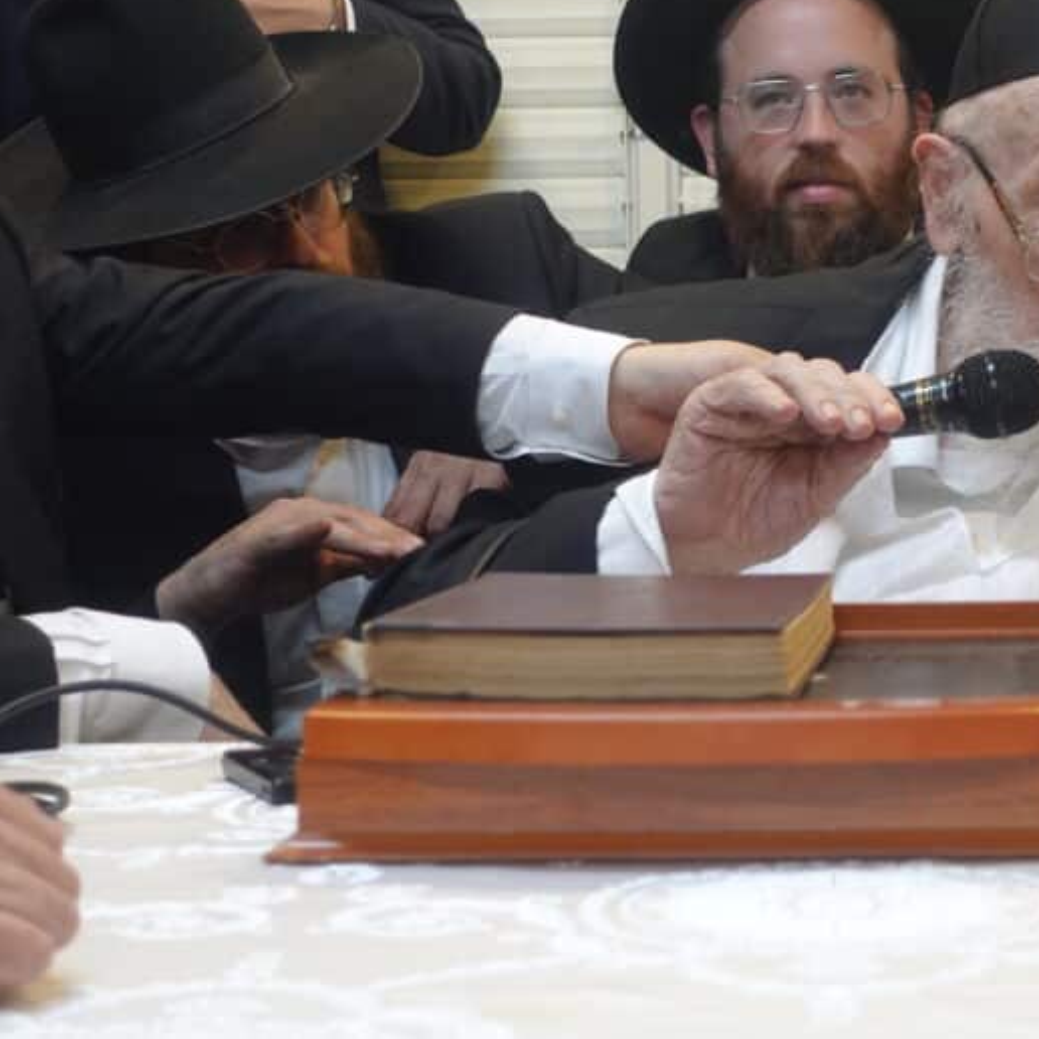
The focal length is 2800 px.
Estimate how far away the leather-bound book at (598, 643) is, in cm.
144.0
